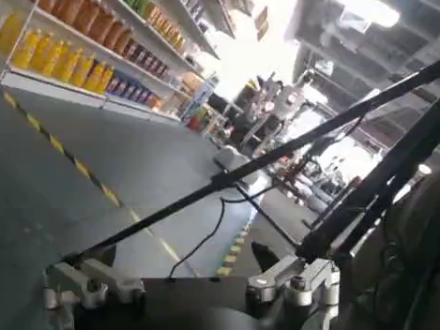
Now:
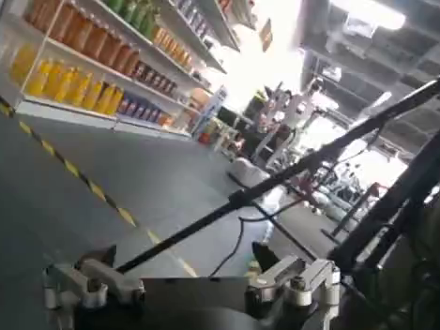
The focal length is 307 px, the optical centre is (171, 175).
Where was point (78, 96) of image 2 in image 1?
[66, 71]
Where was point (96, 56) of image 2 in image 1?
[86, 31]
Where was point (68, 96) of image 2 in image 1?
[56, 70]
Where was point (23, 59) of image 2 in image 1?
[10, 28]
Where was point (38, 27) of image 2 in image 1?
out of view
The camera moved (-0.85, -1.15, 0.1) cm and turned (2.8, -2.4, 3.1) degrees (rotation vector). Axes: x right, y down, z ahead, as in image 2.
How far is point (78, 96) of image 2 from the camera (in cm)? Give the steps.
Same point in image 1: (66, 71)
Lens distortion: small
Corrected for the turn = (66, 71) rotated by (-2.8, 2.4, -3.1) degrees = (77, 94)
Disparity in y = 94 − 96 = -2 px, too small to triangulate
Depth ≈ 188.7 cm
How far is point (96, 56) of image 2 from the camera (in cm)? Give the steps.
Same point in image 1: (86, 31)
Lens distortion: small
Corrected for the turn = (86, 31) rotated by (-2.8, 2.4, -3.1) degrees = (94, 55)
Disparity in x = 94 − 96 = -2 px, too small to triangulate
Depth ≈ 182.1 cm
